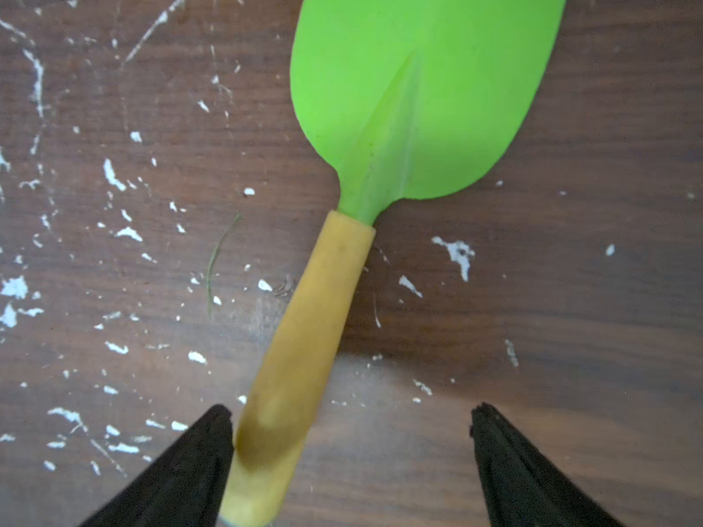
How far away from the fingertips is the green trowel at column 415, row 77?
107 millimeters.
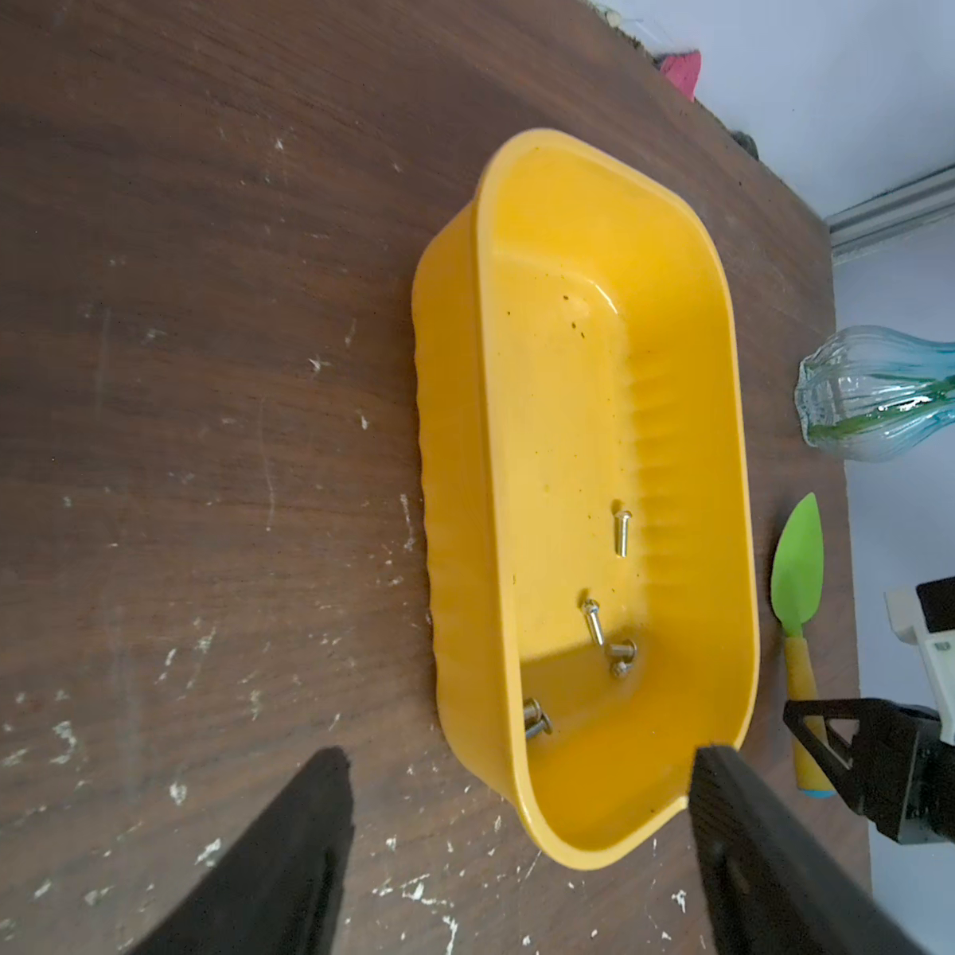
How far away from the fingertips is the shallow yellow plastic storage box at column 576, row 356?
226 millimeters.
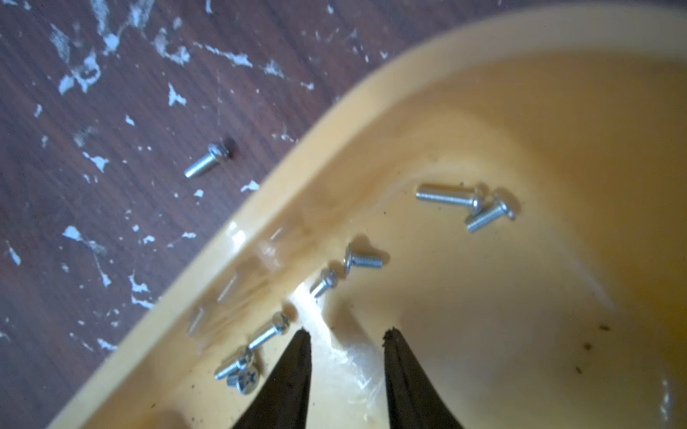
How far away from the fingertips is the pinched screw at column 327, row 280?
26 millimeters.
